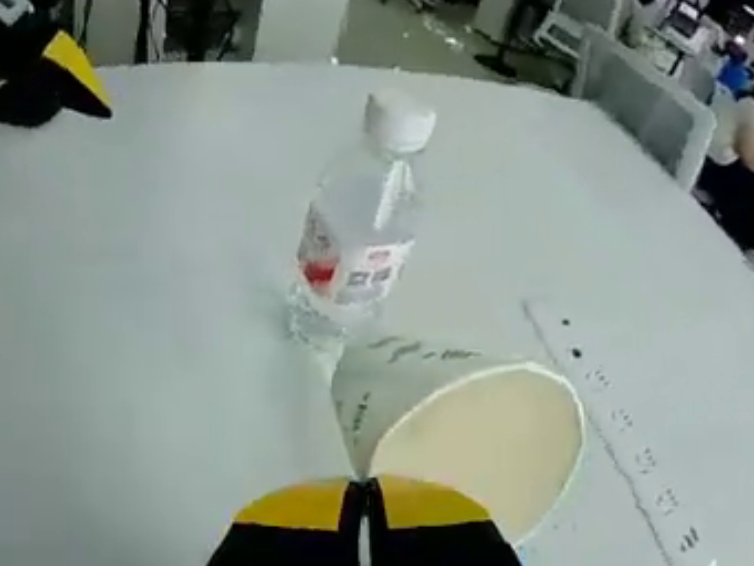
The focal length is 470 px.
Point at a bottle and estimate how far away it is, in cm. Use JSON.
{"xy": [354, 244], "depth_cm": 24.4}
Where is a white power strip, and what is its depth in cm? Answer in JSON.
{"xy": [567, 337], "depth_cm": 40.4}
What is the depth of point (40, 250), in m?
0.318
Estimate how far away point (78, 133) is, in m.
0.423
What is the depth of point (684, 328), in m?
0.467
